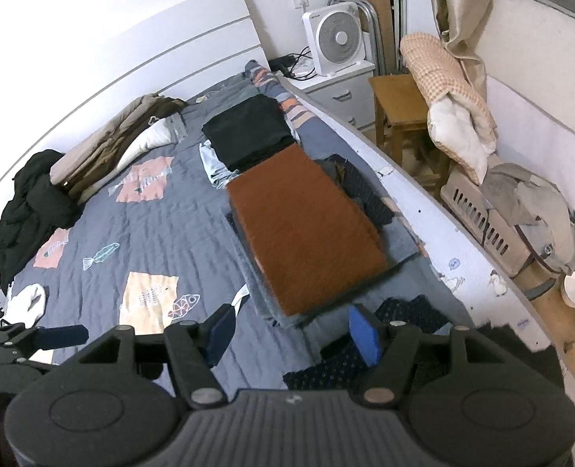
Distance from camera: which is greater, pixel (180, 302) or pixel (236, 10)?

pixel (236, 10)

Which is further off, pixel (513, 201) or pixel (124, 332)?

pixel (513, 201)

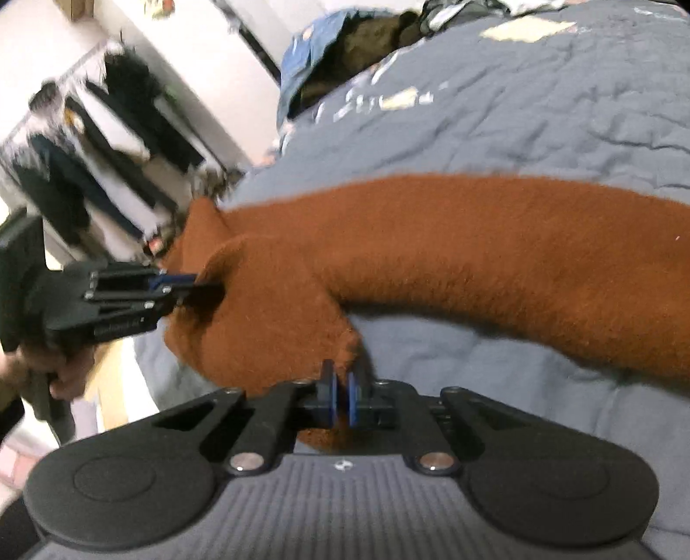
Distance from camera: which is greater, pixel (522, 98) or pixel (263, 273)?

pixel (522, 98)

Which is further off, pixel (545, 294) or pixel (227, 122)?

pixel (227, 122)

